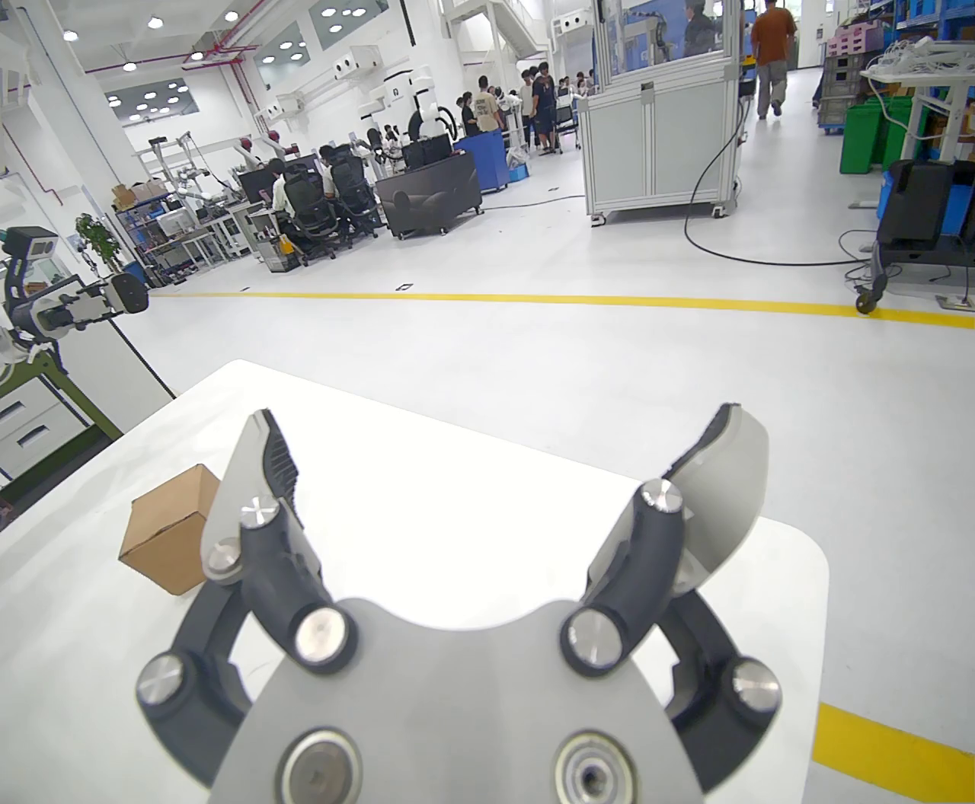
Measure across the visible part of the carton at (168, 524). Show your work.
True span ~ 10.8 cm
Edge pixels: (158, 585), (177, 475)
Span in pixels = sqrt((177 - 158)**2 + (585 - 475)**2) = 112 px
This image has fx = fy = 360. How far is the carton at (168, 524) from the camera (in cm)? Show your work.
Distance = focal length * true span / span in pixels = 360 * 10.8 / 112 = 34.7 cm
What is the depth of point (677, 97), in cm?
200.6
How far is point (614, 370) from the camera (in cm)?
140.2
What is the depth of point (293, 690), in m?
0.049
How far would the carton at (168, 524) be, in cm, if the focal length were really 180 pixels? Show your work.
Distance = focal length * true span / span in pixels = 180 * 10.8 / 112 = 17.4 cm
